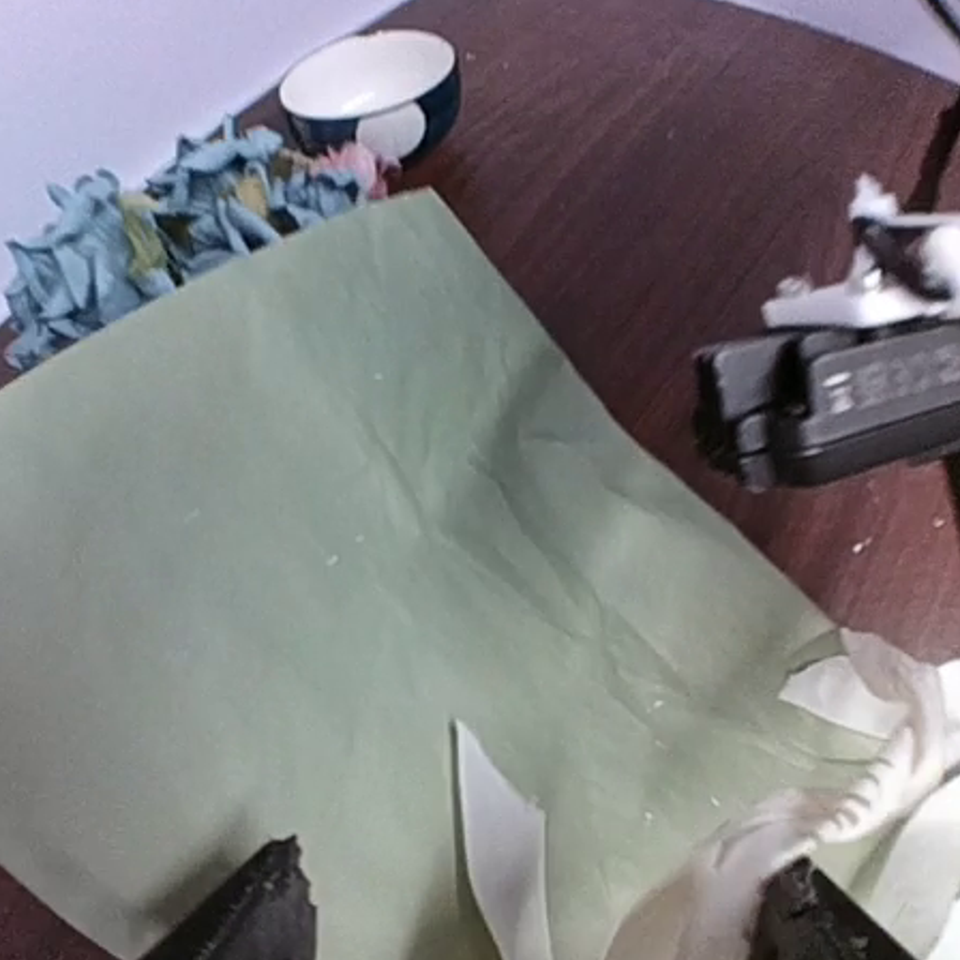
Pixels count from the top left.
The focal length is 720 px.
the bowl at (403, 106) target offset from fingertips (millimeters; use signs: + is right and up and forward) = (-68, 146, 350)
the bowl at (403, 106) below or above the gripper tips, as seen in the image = above
